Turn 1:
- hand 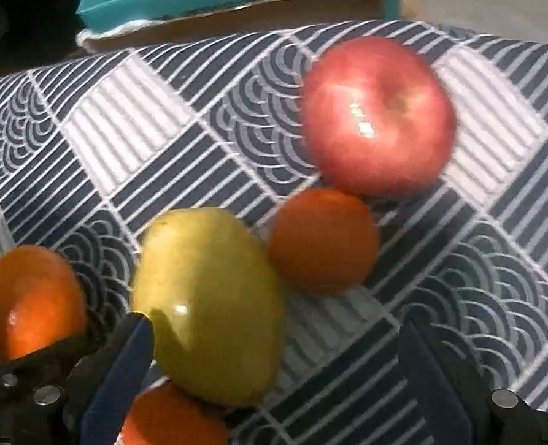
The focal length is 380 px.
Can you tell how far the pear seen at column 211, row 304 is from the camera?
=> 12.5cm.
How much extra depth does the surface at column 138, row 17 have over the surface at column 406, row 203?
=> 15.4cm.
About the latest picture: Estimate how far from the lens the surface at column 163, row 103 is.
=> 21.5cm.
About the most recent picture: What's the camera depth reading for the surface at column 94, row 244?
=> 20.2cm.
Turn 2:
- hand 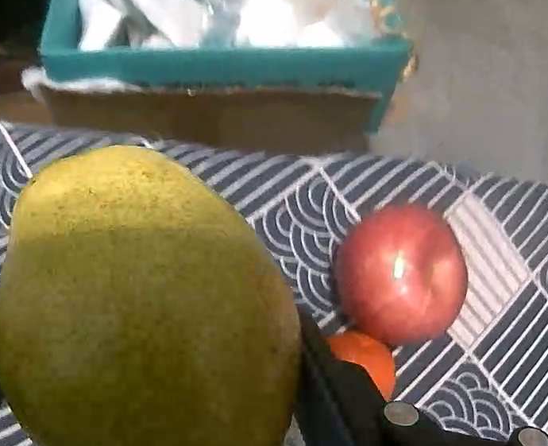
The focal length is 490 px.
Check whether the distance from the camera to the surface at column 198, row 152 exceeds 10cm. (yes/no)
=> Yes.
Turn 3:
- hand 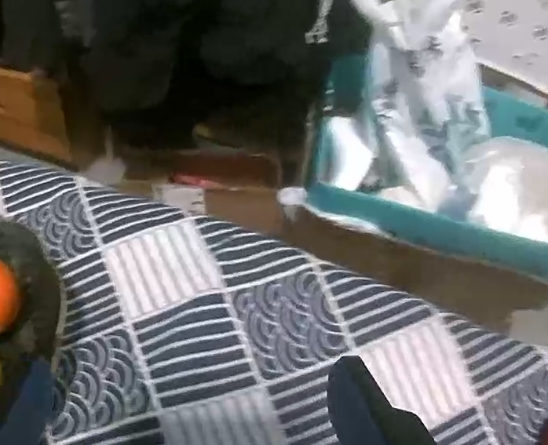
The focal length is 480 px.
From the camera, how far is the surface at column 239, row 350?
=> 32.2cm.
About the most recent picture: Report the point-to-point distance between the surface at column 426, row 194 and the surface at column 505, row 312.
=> 19.1cm.
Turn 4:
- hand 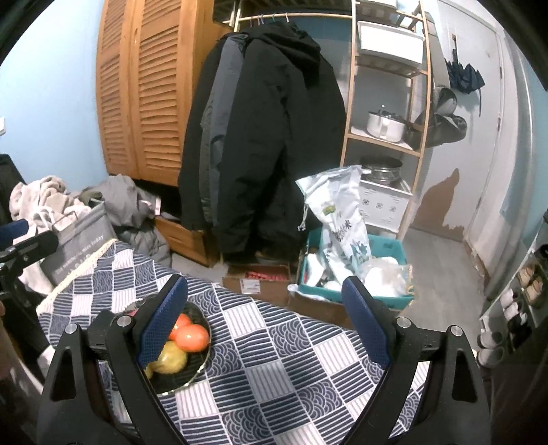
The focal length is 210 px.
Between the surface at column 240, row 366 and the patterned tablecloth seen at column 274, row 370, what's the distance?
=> 6.6cm.
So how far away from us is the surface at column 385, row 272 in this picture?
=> 52.8cm.
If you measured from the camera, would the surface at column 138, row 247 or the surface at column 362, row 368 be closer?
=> The surface at column 362, row 368.
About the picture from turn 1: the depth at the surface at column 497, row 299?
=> 15.7cm.
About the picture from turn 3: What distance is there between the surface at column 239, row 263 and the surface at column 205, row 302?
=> 4.3cm.
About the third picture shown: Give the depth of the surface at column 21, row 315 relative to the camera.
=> 31.8cm.
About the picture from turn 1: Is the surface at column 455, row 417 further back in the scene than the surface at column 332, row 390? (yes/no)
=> No.
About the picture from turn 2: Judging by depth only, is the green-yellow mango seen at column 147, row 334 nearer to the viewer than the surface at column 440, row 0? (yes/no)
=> Yes.
